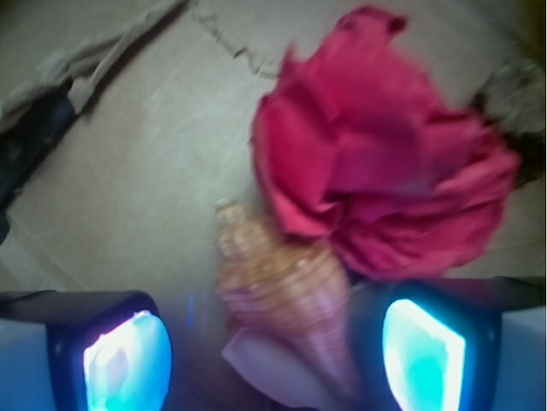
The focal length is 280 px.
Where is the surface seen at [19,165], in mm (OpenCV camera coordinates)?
(-73, -13, 80)

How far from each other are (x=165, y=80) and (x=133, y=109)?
14 millimetres

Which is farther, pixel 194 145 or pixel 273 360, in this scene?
pixel 194 145

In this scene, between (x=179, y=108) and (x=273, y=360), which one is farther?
(x=179, y=108)

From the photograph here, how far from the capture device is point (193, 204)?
0.086 metres

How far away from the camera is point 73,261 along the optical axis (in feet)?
0.272

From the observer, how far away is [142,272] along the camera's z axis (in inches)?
3.28

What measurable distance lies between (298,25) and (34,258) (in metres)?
0.114

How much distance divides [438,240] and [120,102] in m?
0.097

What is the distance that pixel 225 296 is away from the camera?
60mm

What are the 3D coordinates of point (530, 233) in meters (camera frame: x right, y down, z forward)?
(0.096, 0.009, 0.091)

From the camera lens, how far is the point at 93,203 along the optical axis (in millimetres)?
85

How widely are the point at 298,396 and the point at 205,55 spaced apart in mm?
103

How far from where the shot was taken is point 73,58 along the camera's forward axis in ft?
0.246

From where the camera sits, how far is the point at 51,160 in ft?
0.279

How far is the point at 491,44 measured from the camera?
0.097 metres

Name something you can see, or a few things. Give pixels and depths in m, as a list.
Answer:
- red cloth [384, 171]: 0.043 m
- shell [285, 295]: 0.056 m
